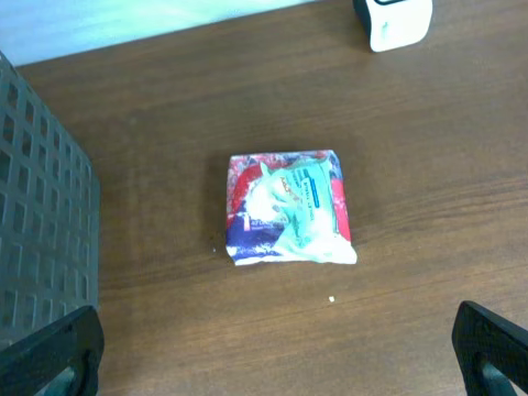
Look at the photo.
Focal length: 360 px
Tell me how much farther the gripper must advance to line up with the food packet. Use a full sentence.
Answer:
Counting only the direction the gripper points, the food packet is ahead of the jaw tips by 10.5 inches.
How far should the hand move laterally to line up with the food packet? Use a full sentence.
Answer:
Lining my fingers up with the food packet takes a sideways move of 0.2 inches to the right.
